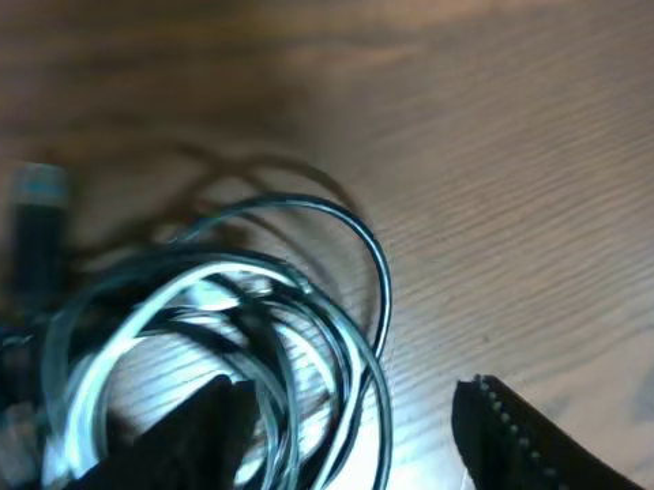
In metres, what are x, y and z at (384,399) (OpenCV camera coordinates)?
(0.023, 0.062, 0.177)

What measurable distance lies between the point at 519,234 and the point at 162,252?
5.80 inches

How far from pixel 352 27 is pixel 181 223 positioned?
95mm

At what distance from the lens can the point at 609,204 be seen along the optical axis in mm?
202

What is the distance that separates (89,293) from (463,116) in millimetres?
152

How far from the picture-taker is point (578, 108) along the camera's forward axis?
190 mm

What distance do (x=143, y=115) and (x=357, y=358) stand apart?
0.386 ft

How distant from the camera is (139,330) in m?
0.144

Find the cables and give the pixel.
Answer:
[210, 320]

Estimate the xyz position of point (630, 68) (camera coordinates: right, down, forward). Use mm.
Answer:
(139, -81, 193)

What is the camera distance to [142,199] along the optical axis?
0.512 feet

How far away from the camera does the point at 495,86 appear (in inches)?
7.06

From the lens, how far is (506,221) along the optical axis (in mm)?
190

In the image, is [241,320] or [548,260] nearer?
[241,320]

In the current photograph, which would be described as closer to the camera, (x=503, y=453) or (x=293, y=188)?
(x=503, y=453)

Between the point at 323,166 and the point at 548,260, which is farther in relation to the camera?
the point at 548,260

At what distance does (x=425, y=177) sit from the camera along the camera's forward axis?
17.9cm

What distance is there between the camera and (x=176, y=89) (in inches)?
6.03
